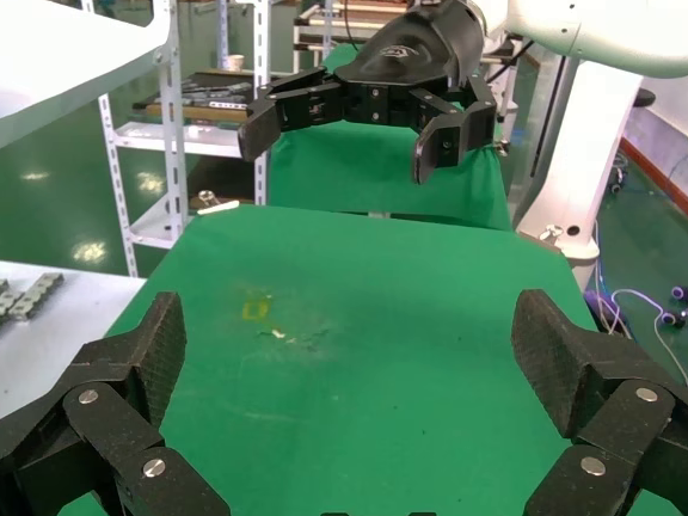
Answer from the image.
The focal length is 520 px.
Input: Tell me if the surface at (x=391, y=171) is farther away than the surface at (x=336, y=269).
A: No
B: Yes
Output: B
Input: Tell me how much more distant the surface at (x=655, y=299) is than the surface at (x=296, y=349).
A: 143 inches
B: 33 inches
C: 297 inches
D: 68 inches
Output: D
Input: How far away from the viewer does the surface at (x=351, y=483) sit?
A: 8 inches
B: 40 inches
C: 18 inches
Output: C
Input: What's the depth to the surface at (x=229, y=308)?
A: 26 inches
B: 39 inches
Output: A
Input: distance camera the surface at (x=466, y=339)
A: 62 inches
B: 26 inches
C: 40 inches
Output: B
